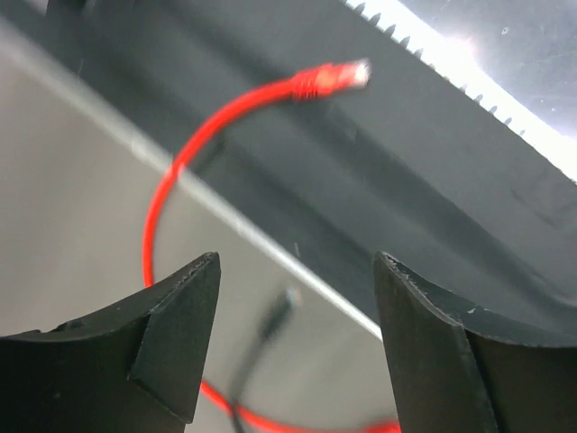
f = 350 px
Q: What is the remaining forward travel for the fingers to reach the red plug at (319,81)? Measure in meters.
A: Projected onto the approach axis, the distance from the fingertips to the red plug at (319,81) comes to 0.117 meters.
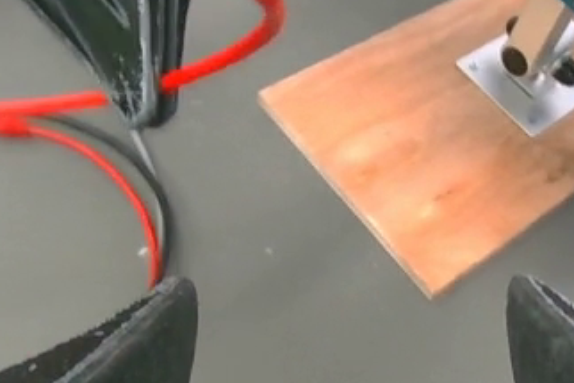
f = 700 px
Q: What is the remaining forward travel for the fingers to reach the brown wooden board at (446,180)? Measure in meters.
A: Projected onto the approach axis, the distance from the fingertips to the brown wooden board at (446,180) comes to 0.298 meters.
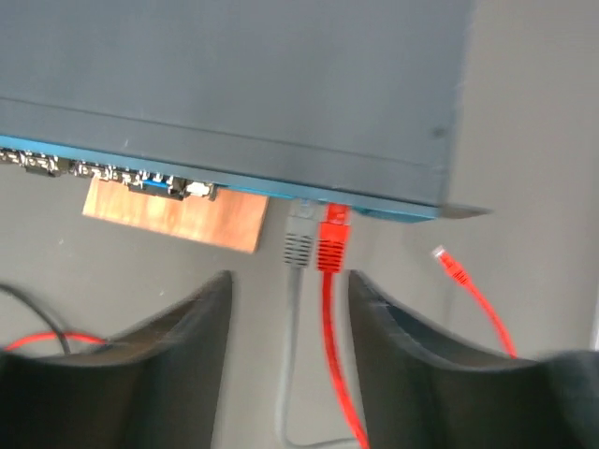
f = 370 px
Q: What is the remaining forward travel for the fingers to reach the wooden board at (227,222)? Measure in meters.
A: Projected onto the approach axis, the distance from the fingertips to the wooden board at (227,222) comes to 0.211 meters.
